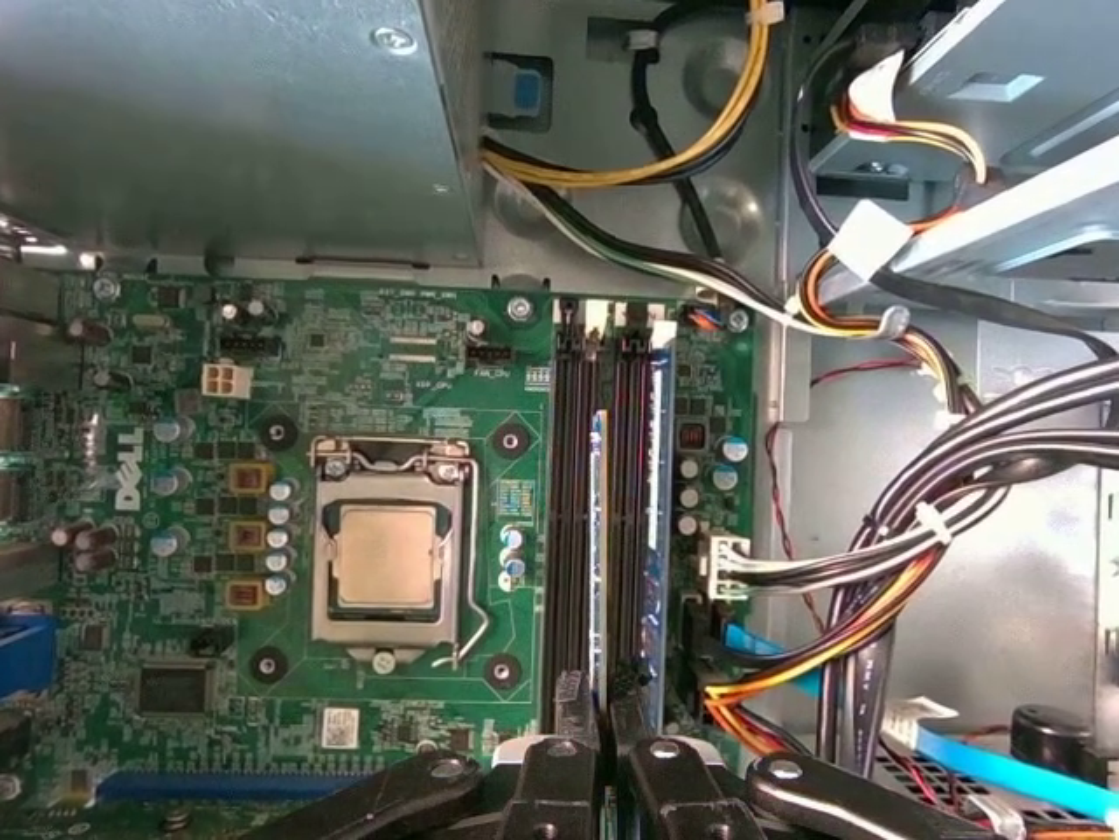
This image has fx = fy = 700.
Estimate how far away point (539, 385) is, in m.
0.229
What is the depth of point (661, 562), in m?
0.203
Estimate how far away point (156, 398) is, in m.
0.222
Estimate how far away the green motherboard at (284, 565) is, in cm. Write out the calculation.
Physical span ≈ 16.0 cm
Edges: (271, 774), (304, 281)
Apparent span = sqrt((304 - 271)^2 + (774 - 281)^2) = 494 px
Distance from the camera = focal length * physical span / apparent span = 700 * 16.0 / 494 = 22.7 cm
